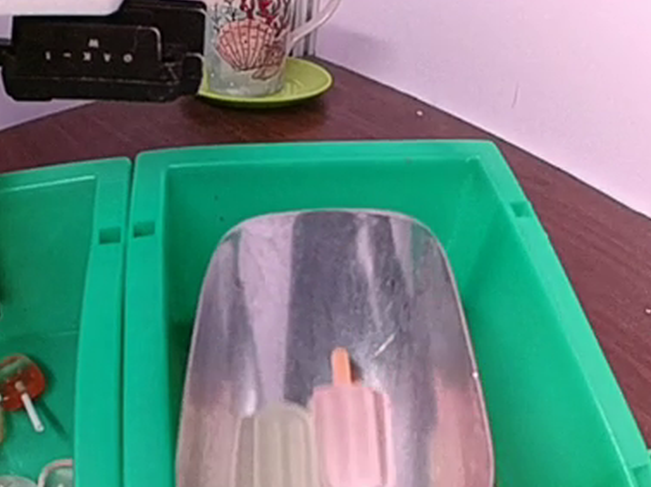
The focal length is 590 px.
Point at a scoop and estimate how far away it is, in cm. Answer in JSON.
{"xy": [303, 288], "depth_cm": 12.9}
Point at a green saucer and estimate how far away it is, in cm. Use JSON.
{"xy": [307, 81], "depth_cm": 55.0}
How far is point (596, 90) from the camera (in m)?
0.46
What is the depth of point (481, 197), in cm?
18.9
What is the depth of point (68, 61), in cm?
12.5
